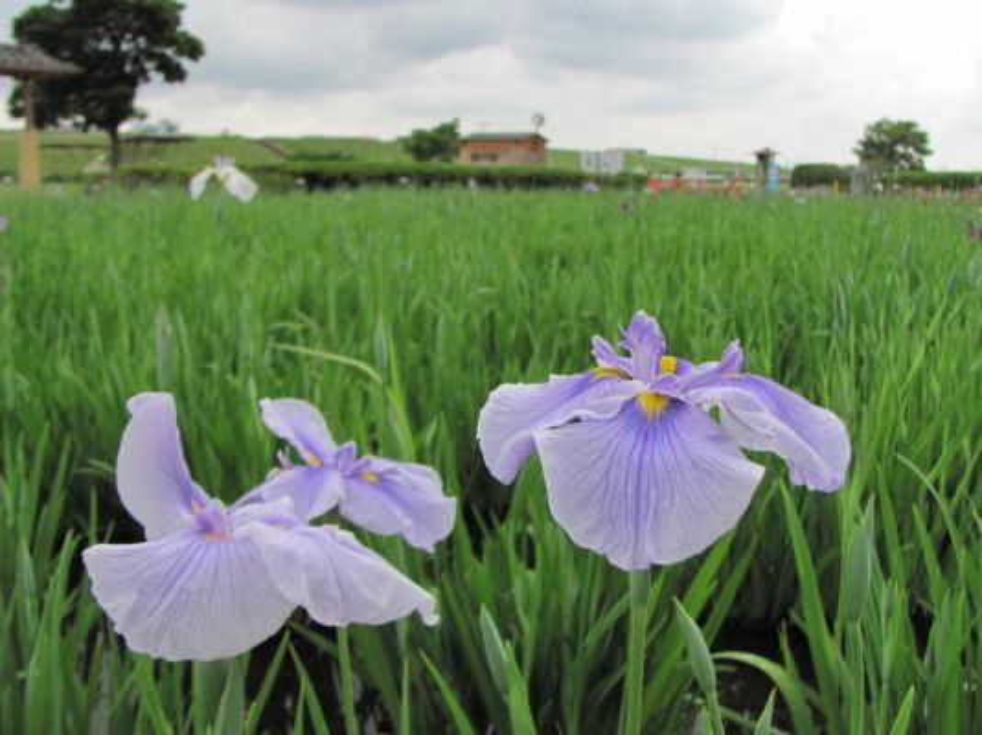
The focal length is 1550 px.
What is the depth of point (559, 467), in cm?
59.9
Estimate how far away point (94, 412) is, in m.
0.73
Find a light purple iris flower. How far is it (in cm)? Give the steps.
Pixel: (655, 447)
Edge pixels: (482, 447), (850, 451)
Apparent size = √((850 − 482)² + (451 − 447)²) = 368 px
Physical size ≈ 14.2 cm
Distance = focal length × physical size ÷ apparent size = 1550 × 14.2 ÷ 368 = 59.8 cm
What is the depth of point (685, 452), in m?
0.60
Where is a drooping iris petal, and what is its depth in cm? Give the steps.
Pixel: (646, 484)
Edge pixels: (545, 476), (756, 486)
Apparent size = √((756 − 545)² + (486 − 476)²) = 211 px
Physical size ≈ 8.2 cm
Distance = focal length × physical size ÷ apparent size = 1550 × 8.2 ÷ 211 = 60.2 cm
